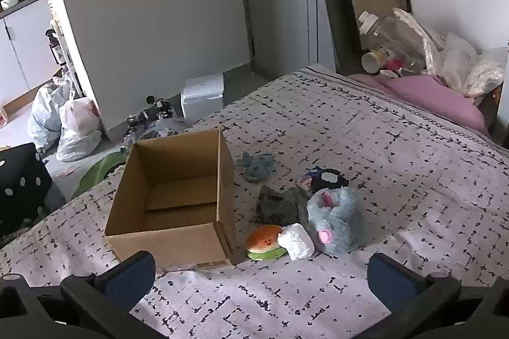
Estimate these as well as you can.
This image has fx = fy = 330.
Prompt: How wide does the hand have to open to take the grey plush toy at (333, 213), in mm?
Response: Around 63 mm

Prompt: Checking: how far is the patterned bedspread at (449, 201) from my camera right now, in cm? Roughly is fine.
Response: Around 46 cm

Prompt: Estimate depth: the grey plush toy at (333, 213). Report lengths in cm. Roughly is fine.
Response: Around 40 cm

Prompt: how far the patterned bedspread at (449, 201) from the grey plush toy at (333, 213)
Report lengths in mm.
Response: Around 219 mm

